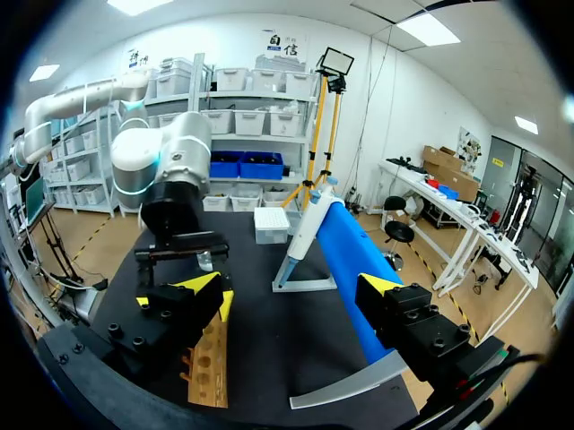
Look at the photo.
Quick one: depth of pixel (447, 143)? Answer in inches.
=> 99.7
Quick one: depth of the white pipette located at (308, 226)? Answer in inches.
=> 11.3
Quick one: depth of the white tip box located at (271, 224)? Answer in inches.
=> 23.0
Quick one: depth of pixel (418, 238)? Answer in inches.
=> 82.6
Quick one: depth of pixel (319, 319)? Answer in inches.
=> 14.4
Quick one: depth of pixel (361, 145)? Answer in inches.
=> 94.3
